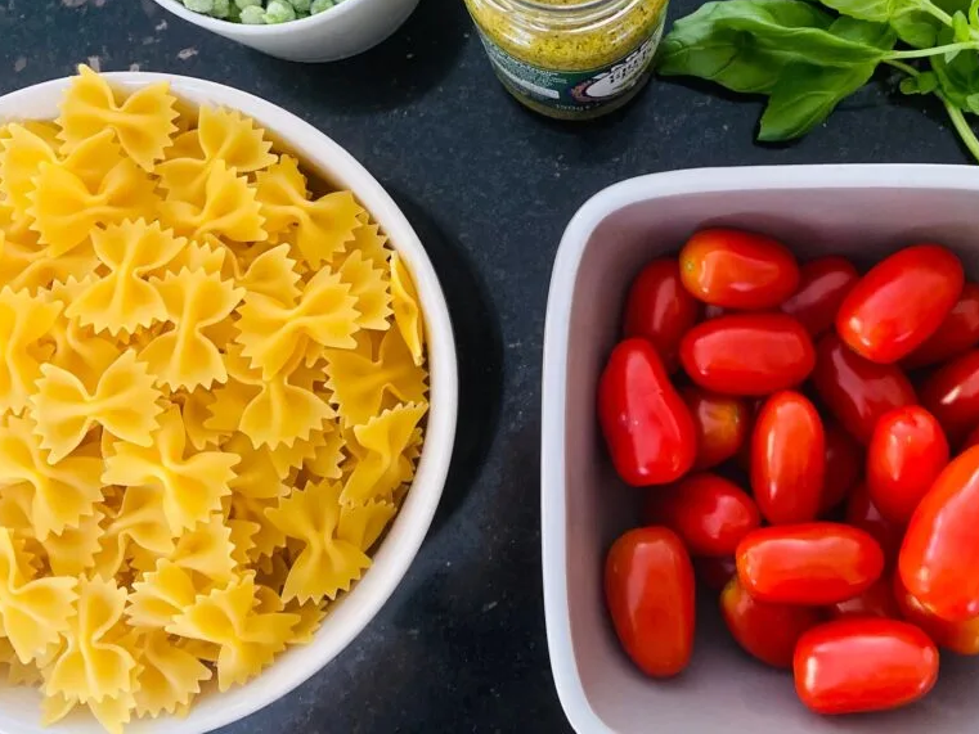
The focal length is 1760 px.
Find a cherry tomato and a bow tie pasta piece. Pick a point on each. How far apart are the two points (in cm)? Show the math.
Cherry tomato: at (965, 532), depth ≈ 45.0 cm
Bow tie pasta piece: at (121, 117), depth ≈ 48.5 cm
Gap in the image plane ≈ 25.0 cm
Depth gap = 48.5 − 45.0 = 3.5 cm
Total distance = √(gap in the image plane² + depth gap²) = √(25.0² + 3.5²) = 25.2 cm
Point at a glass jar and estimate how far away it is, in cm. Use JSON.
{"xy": [574, 32], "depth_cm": 47.1}
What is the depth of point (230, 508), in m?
0.48
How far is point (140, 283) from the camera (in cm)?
47.2
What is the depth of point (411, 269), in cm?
49.1
